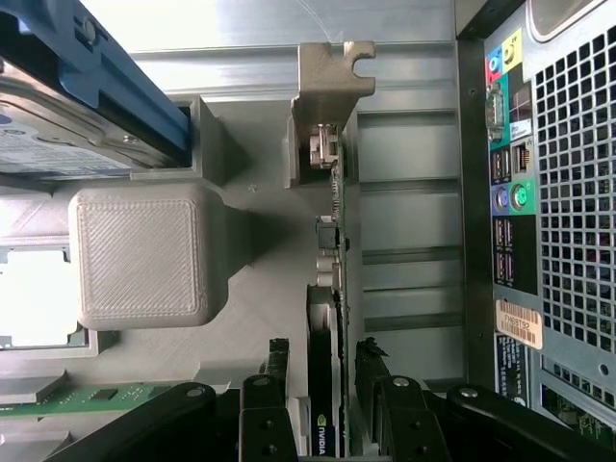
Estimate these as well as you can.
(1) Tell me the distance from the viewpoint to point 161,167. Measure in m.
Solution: 0.176 metres, roughly.
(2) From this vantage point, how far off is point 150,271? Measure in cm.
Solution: Approximately 7.3 centimetres.
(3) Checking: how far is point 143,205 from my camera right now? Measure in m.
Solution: Roughly 0.073 metres from the viewpoint.
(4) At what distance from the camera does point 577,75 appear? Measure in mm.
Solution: Roughly 141 millimetres.
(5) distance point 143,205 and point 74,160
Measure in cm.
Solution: My estimate is 10.4 centimetres.
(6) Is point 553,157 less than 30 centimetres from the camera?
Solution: yes
